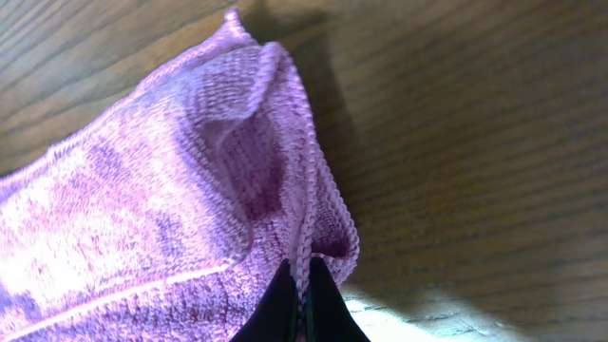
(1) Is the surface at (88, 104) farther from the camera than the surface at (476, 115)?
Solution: Yes.
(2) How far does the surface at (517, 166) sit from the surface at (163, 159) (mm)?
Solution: 118 mm.
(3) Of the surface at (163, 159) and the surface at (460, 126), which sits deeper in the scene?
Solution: The surface at (163, 159).
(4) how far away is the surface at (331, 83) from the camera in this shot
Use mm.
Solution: 104 mm.
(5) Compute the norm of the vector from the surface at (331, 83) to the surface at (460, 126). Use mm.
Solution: 43 mm.
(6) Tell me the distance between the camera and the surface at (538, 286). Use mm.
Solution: 84 mm.
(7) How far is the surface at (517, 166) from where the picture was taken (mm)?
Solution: 85 mm.
